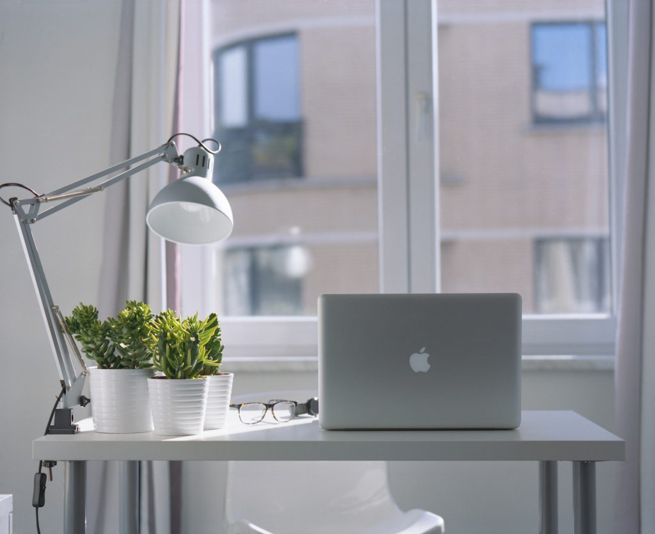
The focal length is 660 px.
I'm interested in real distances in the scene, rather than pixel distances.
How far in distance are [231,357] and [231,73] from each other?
99 centimetres

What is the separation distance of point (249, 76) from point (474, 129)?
0.80 metres

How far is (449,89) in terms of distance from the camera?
7.45 ft

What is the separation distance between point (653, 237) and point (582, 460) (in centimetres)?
113

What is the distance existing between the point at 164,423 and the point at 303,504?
61 cm

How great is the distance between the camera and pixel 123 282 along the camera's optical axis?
83.8 inches

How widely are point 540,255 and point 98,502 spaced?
1628 millimetres

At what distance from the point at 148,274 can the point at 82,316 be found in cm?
86

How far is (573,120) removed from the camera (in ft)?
7.45

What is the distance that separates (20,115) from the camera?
2242mm

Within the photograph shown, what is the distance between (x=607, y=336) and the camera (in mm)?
2205

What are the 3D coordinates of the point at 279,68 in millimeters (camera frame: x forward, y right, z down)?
(2307, -168, -691)

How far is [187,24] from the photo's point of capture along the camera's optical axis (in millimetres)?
2301

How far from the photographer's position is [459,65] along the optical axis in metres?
2.27

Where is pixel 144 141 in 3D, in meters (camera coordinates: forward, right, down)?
(2.11, -0.58, -0.40)

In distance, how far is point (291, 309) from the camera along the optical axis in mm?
2293

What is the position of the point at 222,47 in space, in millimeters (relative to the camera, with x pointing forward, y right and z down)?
(2334, -371, -774)

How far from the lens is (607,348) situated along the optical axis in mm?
2201
